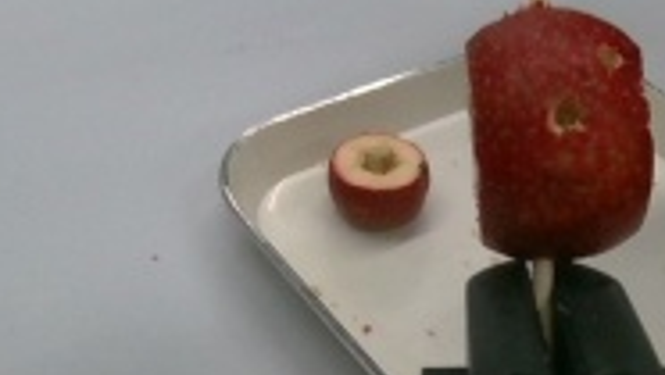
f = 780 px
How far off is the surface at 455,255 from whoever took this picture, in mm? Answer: About 221 millimetres.
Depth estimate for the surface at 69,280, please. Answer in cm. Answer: About 21.7 centimetres.
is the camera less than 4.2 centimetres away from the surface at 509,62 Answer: No.
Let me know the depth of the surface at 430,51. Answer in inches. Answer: About 12.2 inches.
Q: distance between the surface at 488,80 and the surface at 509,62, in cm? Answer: About 0.3 centimetres.
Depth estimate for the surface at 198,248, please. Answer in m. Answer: About 0.226 metres.
